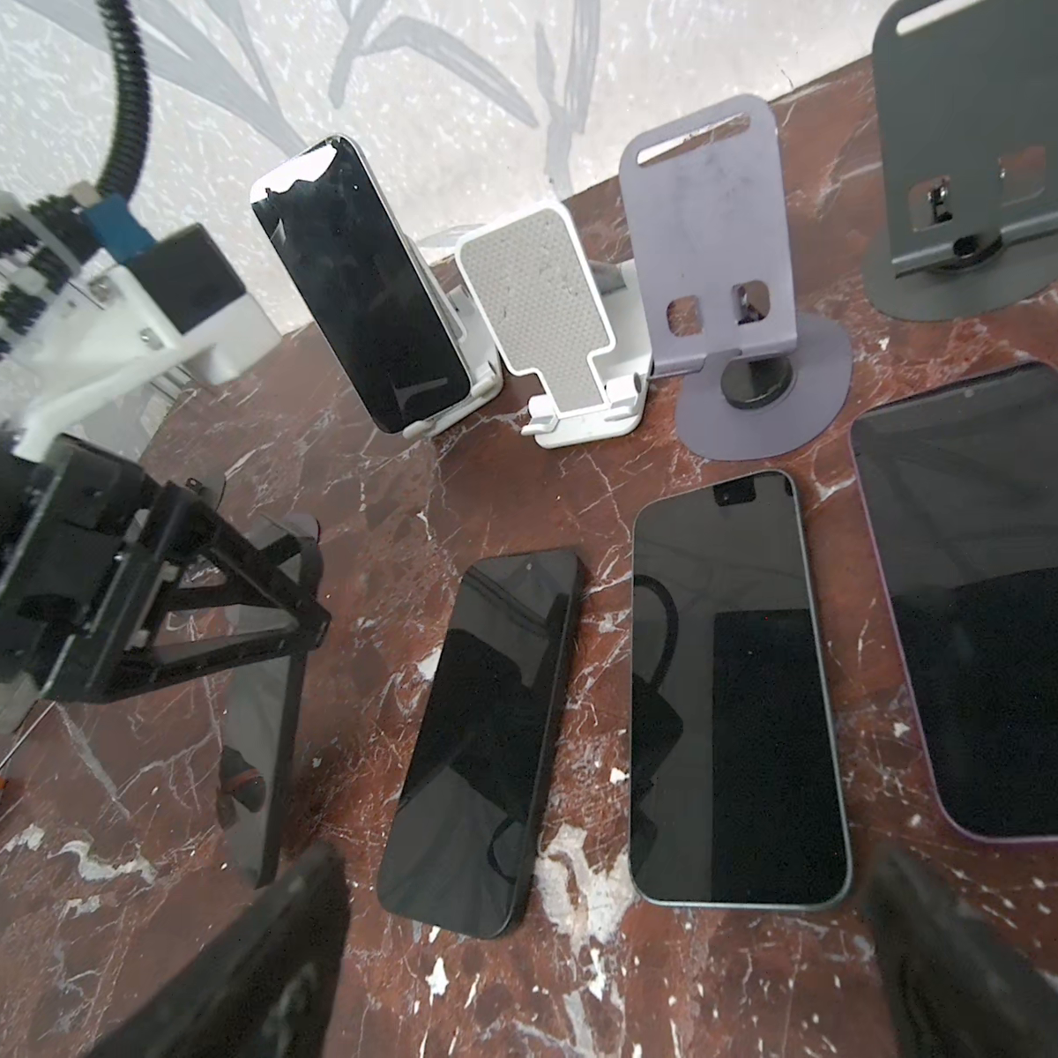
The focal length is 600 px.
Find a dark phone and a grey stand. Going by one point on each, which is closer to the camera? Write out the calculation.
Dark phone: pixel (352, 262), depth ≈ 34.4 cm
Grey stand: pixel (975, 240), depth ≈ 23.2 cm
Comparison: 23.2 < 34.4
Closer: grey stand
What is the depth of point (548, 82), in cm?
46.0
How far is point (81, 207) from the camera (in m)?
0.193
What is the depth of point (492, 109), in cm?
48.1
